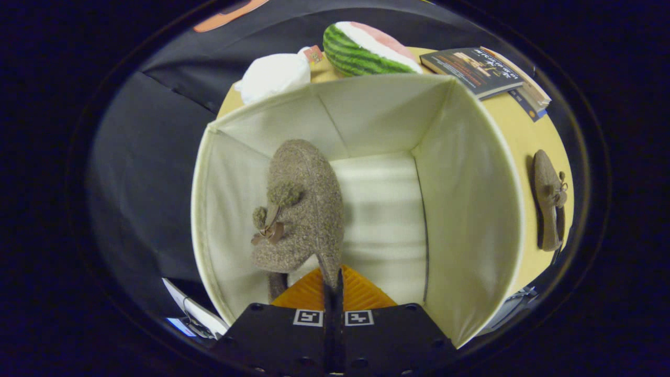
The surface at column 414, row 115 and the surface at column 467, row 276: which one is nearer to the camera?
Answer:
Of the surface at column 414, row 115 and the surface at column 467, row 276, the shallower in depth is the surface at column 467, row 276.
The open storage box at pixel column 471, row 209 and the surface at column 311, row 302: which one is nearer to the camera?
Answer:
Of the open storage box at pixel column 471, row 209 and the surface at column 311, row 302, the shallower in depth is the surface at column 311, row 302.
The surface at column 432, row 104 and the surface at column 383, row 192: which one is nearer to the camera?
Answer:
Of the surface at column 432, row 104 and the surface at column 383, row 192, the shallower in depth is the surface at column 432, row 104.
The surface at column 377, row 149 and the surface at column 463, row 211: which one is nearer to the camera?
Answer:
Of the surface at column 377, row 149 and the surface at column 463, row 211, the shallower in depth is the surface at column 463, row 211.
